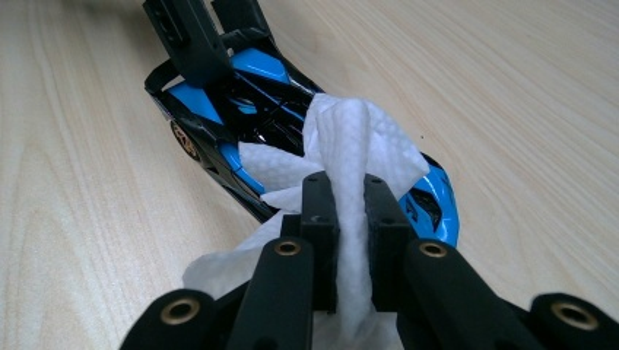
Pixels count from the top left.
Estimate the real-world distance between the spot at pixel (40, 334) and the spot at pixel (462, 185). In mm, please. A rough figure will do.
184 mm
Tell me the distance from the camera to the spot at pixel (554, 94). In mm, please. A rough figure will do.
218 mm
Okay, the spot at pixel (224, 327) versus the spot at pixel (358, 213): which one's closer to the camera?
the spot at pixel (224, 327)
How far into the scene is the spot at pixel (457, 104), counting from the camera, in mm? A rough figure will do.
200 mm
